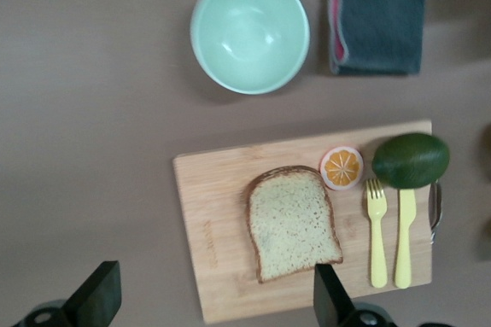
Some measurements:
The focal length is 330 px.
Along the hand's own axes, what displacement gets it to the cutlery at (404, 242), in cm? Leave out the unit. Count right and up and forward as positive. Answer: 23.3, -9.5, 27.0
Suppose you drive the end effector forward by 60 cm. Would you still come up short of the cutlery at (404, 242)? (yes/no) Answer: No
